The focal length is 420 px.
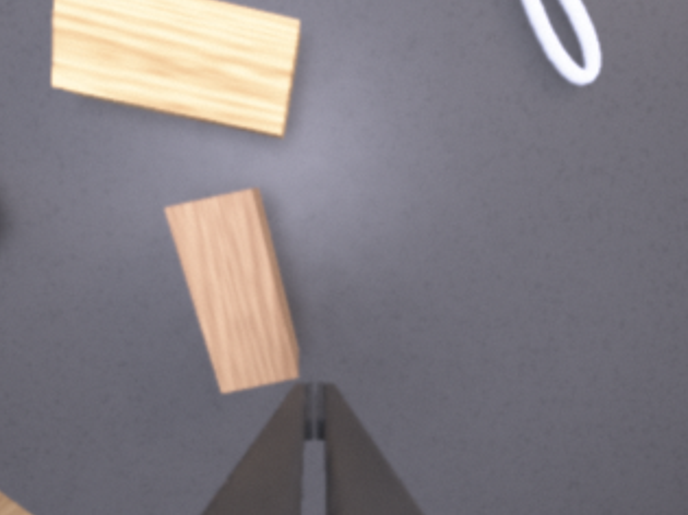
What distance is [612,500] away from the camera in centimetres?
25.9

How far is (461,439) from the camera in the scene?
9.46 inches

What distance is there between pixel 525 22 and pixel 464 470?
23.5cm

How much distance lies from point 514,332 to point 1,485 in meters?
0.30

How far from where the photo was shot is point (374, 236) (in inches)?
8.41

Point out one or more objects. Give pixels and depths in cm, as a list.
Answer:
- block (236, 289): 18.1 cm

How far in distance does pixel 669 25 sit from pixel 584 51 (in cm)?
4.1

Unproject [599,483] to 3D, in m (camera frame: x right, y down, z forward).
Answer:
(0.157, 0.141, 0.255)

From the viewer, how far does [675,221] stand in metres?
0.23

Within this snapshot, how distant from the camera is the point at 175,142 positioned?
0.20 meters

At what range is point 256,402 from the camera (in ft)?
0.73

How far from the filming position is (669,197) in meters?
0.23

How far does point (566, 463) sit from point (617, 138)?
0.605 ft

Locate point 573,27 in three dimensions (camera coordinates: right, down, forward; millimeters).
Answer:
(101, -100, 206)

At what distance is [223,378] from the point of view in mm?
188
